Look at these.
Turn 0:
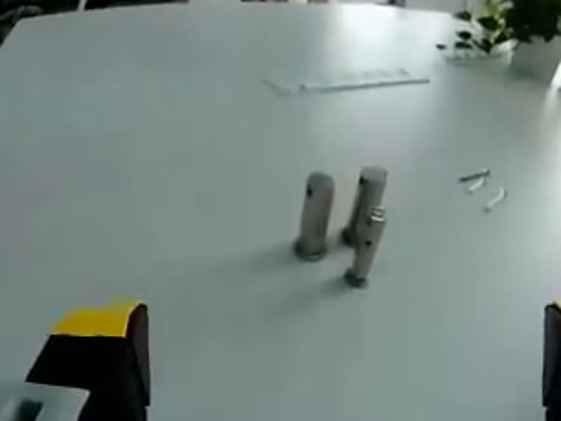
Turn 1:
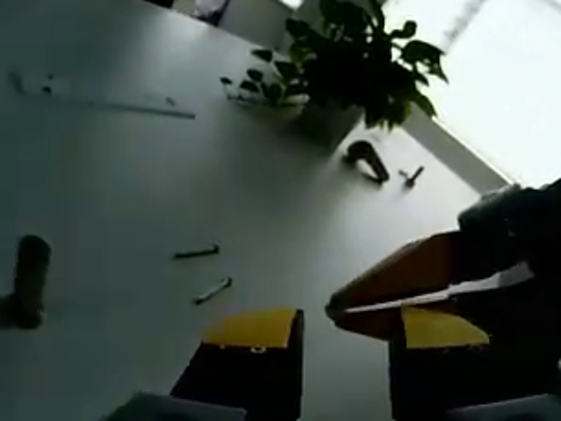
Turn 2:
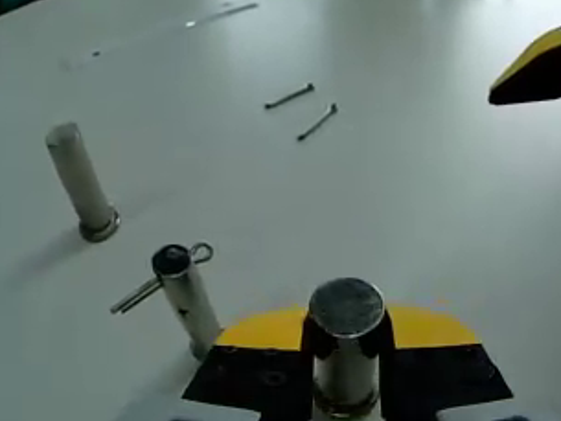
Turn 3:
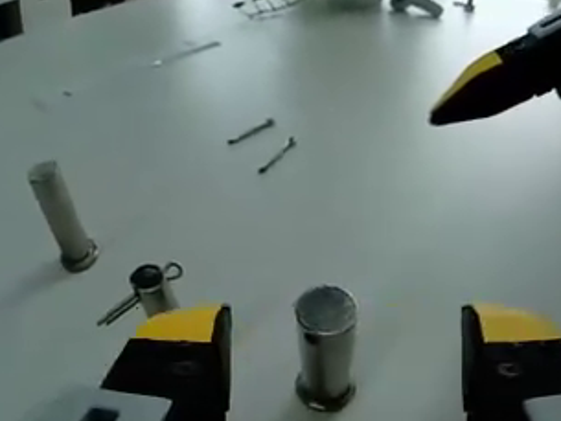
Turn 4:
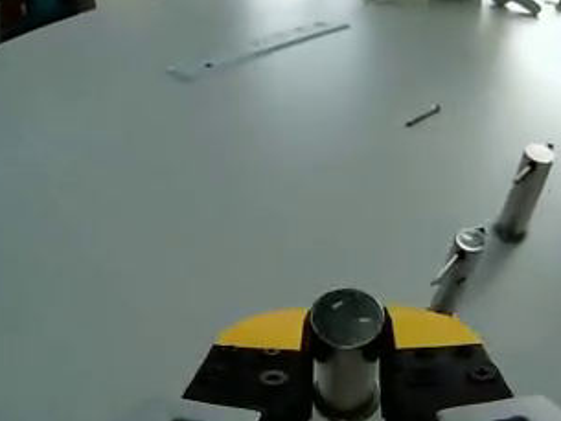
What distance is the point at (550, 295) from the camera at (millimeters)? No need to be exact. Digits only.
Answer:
189
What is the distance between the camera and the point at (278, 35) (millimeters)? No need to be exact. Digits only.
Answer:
526
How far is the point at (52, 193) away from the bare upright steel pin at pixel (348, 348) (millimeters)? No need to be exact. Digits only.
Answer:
283
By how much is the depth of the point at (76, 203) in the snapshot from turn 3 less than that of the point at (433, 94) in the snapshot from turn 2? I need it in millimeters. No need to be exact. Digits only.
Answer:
44
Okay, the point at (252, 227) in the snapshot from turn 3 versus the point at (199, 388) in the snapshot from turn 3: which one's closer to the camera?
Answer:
point at (199, 388) in the snapshot from turn 3
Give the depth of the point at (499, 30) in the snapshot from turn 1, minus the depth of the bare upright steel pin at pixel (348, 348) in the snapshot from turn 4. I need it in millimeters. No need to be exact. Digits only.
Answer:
1937
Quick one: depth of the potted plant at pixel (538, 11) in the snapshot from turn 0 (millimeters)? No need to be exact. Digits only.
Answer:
657
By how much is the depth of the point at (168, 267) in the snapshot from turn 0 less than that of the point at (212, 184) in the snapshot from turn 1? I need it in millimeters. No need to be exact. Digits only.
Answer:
212
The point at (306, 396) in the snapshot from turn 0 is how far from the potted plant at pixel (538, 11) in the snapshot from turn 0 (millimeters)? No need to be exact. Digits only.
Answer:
905
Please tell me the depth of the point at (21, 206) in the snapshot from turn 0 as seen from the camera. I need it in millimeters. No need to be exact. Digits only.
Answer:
288
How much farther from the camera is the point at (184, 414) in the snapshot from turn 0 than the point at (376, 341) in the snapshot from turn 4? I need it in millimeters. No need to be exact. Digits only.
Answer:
92
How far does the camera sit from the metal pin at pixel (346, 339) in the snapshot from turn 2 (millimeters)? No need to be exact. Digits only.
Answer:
95
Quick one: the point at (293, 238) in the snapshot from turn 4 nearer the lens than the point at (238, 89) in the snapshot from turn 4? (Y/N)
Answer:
Y
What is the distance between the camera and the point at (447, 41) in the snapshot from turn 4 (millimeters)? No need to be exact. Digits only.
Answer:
507
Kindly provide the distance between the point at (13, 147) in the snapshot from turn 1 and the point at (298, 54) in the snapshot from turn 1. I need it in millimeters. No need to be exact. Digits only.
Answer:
705
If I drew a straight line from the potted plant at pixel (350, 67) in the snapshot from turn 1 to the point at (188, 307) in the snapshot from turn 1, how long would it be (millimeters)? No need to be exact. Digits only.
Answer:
687
